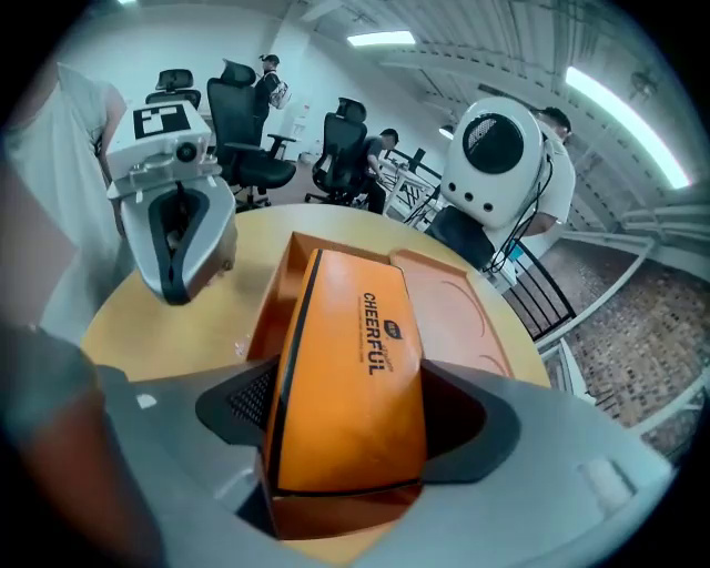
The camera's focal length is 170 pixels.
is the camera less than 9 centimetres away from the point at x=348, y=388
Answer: Yep
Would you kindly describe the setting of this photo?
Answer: It is an indoor room that looks like an office or workspace, with white walls and bright ceiling lights.
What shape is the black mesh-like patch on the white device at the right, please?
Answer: The black patch is round.
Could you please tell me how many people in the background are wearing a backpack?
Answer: One person
